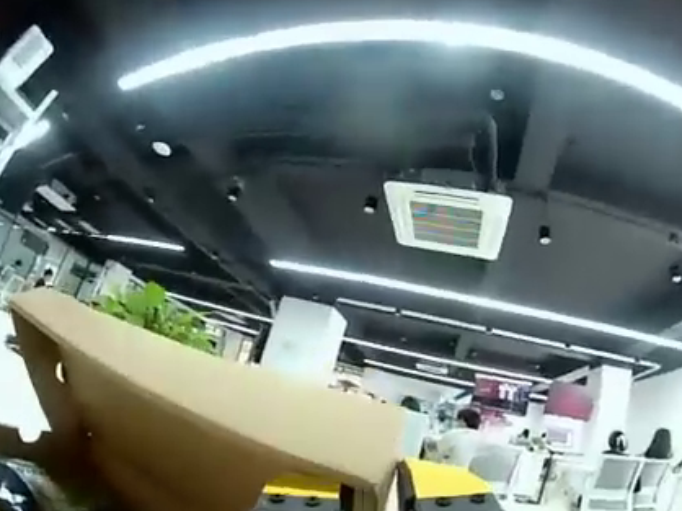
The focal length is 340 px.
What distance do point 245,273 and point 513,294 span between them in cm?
387.9

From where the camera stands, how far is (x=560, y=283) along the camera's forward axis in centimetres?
321.6

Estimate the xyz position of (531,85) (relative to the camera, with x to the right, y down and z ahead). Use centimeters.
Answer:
(110.3, -107.4, 166.4)

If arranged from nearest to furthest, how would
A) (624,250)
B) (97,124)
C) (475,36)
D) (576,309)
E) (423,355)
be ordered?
(475,36)
(624,250)
(97,124)
(576,309)
(423,355)

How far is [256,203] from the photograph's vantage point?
140.21 inches

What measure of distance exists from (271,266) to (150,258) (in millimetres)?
2491

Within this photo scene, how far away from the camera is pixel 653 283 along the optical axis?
2.539 metres

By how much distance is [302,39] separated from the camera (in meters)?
1.716

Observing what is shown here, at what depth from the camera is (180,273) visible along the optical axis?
5597mm

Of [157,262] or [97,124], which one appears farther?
[157,262]

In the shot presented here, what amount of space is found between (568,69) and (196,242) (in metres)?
4.801

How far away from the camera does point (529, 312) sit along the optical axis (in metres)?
3.870

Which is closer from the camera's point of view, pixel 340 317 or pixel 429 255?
pixel 429 255

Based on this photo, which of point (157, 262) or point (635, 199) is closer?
point (635, 199)

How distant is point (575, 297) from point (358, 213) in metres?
2.708

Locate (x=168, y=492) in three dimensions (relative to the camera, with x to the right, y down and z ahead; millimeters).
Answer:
(-135, 170, 188)

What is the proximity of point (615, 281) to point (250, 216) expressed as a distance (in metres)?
4.128

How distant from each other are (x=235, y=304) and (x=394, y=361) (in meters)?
2.886

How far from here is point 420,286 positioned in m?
4.149

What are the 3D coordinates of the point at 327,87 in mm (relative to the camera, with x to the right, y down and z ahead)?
(-108, -1157, 2155)

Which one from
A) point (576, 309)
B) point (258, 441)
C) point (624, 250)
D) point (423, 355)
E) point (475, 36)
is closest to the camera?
point (258, 441)

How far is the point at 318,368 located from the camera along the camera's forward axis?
5.227m

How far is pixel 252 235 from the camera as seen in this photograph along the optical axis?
4.211m
